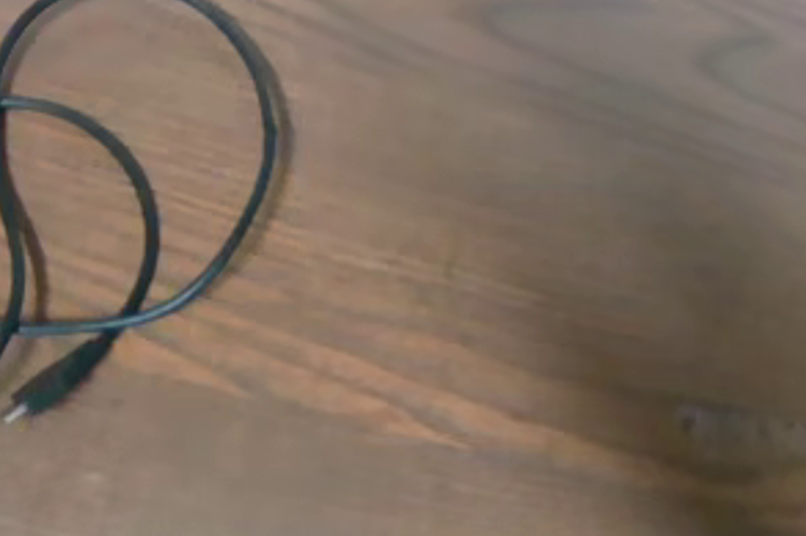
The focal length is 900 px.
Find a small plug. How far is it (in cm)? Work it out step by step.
Pixel: (64, 375)
Opposite edges: (4, 417), (111, 345)
Size in the image = √((111 - 4)² + (417 - 345)²) = 129 px
Actual size ≈ 5.6 cm
Depth = focal length · actual size / size in the image = 900 · 5.6 / 129 = 39.1 cm
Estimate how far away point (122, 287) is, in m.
0.42
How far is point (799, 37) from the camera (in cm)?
53.4
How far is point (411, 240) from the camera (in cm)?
45.5
